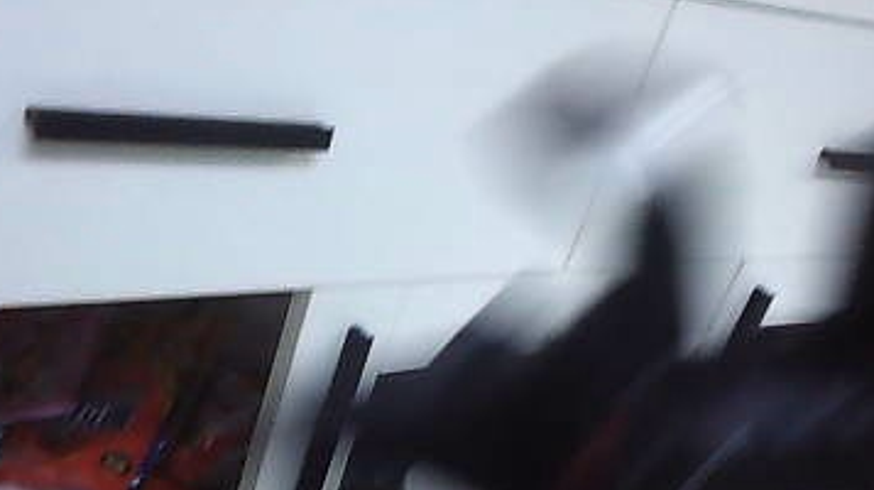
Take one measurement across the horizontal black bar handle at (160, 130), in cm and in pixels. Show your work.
True span ≈ 14.8 cm
Edge pixels: (27, 123), (330, 140)
Span in pixels = √((330 − 27)² + (140 − 123)²) = 303 px
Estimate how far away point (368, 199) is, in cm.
61.0
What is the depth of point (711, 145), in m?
0.75
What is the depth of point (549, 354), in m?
0.30
